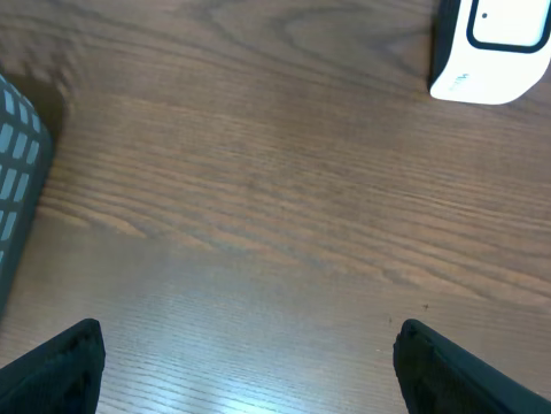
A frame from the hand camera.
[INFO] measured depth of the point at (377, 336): 37 centimeters
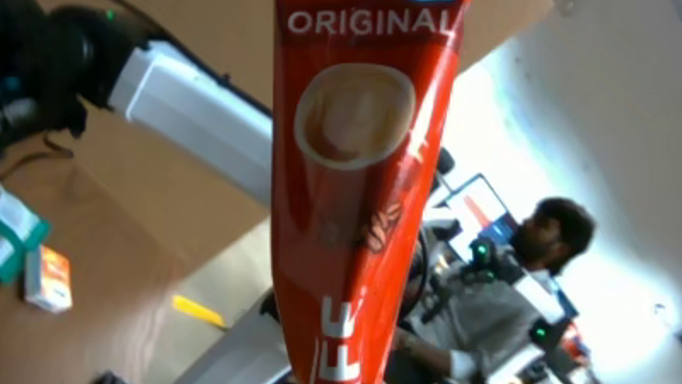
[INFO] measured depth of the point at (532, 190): 368 centimeters
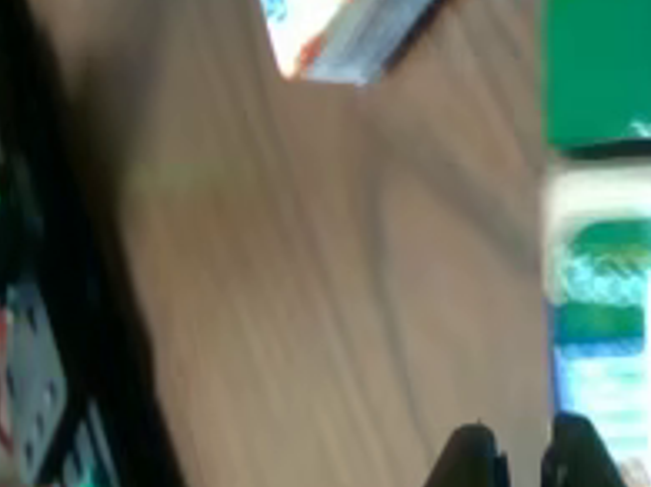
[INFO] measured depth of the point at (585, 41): 12 centimeters
